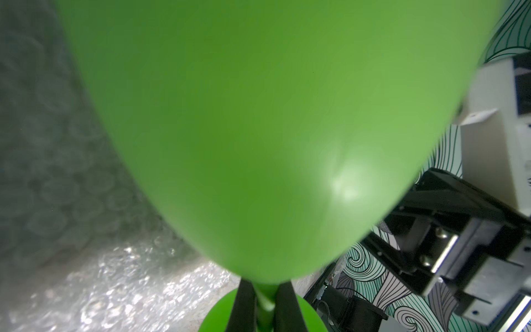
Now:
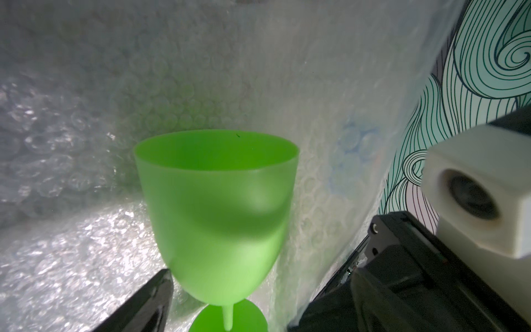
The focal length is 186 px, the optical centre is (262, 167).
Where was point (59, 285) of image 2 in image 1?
out of view
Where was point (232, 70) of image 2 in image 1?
out of view
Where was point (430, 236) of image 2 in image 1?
moved
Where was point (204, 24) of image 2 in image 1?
out of view
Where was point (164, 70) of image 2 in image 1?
out of view
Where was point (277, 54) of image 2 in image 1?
out of view
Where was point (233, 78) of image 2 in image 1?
out of view
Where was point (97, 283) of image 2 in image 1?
out of view
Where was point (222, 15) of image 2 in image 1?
out of view
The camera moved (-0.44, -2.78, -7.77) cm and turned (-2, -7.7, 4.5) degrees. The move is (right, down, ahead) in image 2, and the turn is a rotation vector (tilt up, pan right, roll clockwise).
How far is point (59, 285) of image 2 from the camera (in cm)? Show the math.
In image 1: out of view, so can't triangulate
Depth ≈ 10.6 cm
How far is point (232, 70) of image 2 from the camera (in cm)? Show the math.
In image 1: out of view, so can't triangulate
Depth ≈ 13.8 cm
